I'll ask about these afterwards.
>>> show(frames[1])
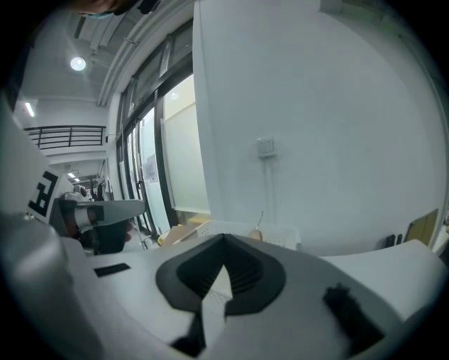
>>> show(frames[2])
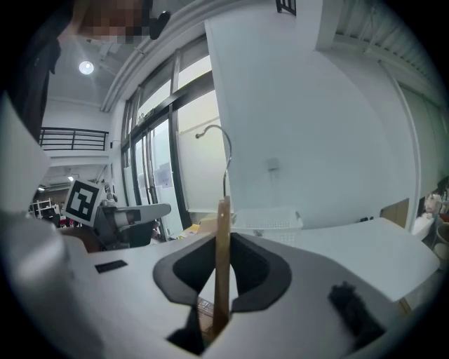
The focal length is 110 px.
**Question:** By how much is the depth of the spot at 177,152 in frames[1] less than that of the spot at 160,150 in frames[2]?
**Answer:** 0.489 m.

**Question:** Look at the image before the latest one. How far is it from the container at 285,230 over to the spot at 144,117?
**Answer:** 2.465 m.

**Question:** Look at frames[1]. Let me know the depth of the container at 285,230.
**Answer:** 0.309 m.

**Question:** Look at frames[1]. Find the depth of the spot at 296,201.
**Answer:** 0.444 m.

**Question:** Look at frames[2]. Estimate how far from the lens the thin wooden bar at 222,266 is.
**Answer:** 0.082 m.

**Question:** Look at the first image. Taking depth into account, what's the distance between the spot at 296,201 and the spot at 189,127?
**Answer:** 1.222 m.

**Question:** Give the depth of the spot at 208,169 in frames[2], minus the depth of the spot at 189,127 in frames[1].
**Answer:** 0.284 m.

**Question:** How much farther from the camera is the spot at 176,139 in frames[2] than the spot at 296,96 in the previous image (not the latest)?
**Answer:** 1.201 m.

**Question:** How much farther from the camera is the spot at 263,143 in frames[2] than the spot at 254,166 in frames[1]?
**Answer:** 0.267 m.

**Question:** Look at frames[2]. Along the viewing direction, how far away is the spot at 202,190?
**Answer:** 1.477 m.

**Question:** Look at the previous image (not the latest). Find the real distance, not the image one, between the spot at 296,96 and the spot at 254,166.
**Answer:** 0.408 m.

